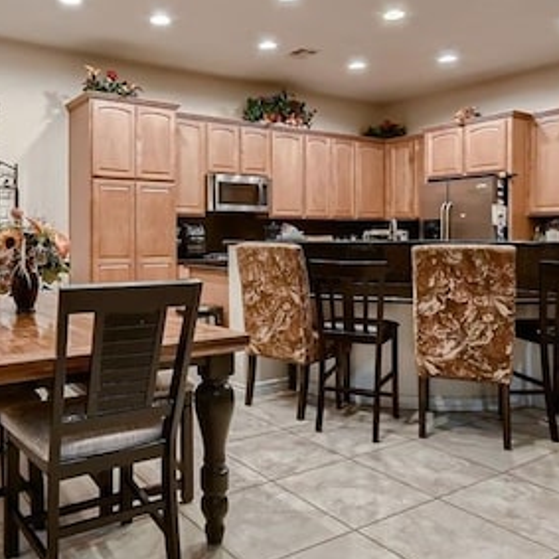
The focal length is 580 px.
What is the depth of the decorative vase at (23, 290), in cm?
264.5
